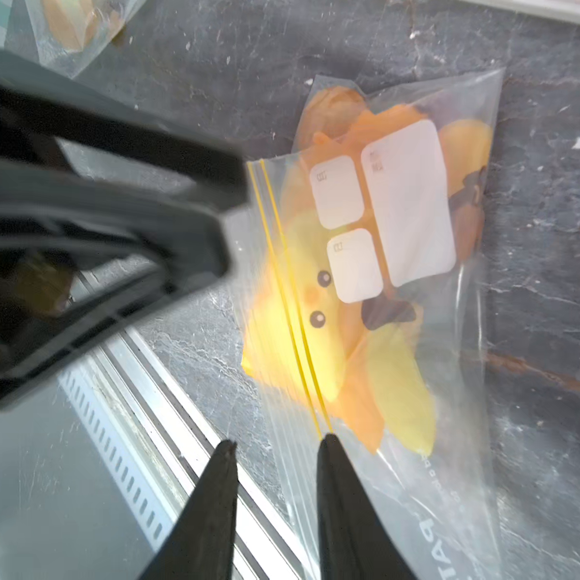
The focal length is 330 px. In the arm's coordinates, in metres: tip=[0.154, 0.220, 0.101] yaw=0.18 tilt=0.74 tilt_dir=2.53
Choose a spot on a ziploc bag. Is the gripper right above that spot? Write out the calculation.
Ziploc bag: pixel (356, 232)
Spot straight below the gripper: (366, 390)
Offset right in the image ≈ -0.003 m
Offset up in the image ≈ 0.078 m
Image right, in the arm's axes = (cos(yaw), sin(yaw)) = (cos(0.18), sin(0.18)) = (0.984, 0.179)
Image up, in the arm's axes = (-sin(yaw), cos(yaw)) = (-0.179, 0.984)
Move = offset right * image right + offset up * image up = -0.003 * (0.984, 0.179) + 0.078 * (-0.179, 0.984) = (-0.017, 0.076) m
Target = tip + move = (0.154, 0.220) + (-0.017, 0.076) = (0.137, 0.296) m
Distance to move = sqrt((-0.017)^2 + 0.076^2) = 0.078 m
Lined up (within 0.02 m)? 0.078 >= 0.02, so no
